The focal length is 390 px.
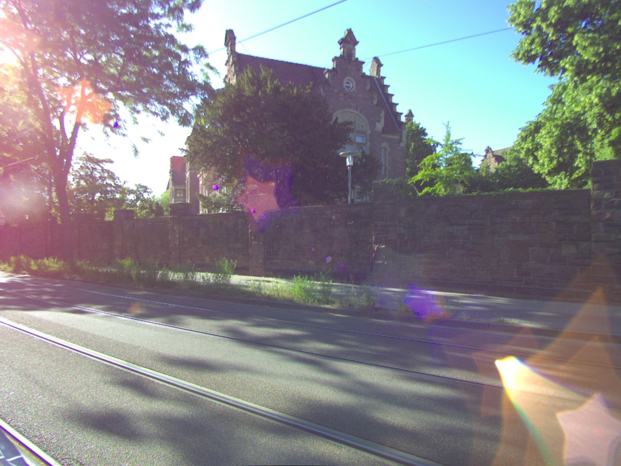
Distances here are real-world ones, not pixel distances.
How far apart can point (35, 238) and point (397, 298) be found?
87.3ft

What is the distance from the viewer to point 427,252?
393 inches

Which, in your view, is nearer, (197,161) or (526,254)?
(526,254)

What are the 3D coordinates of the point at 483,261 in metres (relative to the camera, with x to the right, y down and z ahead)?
(3.99, 0.64, 9.20)

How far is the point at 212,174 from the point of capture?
20.6 metres

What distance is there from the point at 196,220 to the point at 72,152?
5.28 metres

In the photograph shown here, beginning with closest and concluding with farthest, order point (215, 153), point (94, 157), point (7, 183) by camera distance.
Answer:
point (215, 153), point (7, 183), point (94, 157)

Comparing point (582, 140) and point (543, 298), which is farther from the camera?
point (582, 140)

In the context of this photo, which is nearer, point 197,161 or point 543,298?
point 543,298

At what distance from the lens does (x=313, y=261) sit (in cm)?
1199

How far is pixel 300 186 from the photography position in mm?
19343

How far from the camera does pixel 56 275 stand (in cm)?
1482

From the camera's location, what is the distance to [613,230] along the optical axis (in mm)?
7791

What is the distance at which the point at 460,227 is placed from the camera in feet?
31.3

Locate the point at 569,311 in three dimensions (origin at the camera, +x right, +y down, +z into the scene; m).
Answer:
(4.68, 1.38, 7.27)

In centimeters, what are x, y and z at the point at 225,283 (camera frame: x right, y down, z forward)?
(-218, 126, 977)

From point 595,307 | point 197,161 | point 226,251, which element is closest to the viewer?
point 595,307

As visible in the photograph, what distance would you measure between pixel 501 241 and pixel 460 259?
99 centimetres

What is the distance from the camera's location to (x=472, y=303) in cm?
813

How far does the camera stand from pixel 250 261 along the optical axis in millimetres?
13471

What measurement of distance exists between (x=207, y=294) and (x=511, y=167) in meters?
71.7

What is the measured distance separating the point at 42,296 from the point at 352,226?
8897 millimetres

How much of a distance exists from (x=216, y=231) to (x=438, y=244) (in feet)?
27.5
